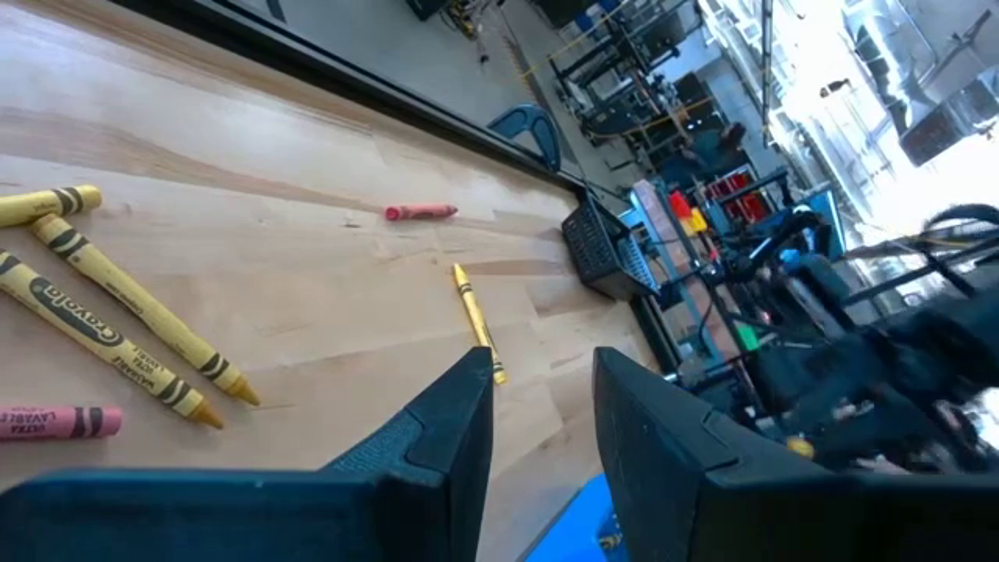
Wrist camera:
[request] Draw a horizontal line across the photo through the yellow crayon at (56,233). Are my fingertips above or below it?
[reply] Below.
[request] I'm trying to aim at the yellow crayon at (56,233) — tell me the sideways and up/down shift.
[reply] 0.157 m left, 0.015 m up.
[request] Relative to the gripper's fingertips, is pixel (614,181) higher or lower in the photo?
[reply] Higher.
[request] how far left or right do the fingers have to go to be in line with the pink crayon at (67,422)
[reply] 0.135 m left.
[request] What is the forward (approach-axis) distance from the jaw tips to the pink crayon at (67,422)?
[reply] 0.024 m.
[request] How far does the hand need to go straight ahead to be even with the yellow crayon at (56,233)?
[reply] 0.063 m.
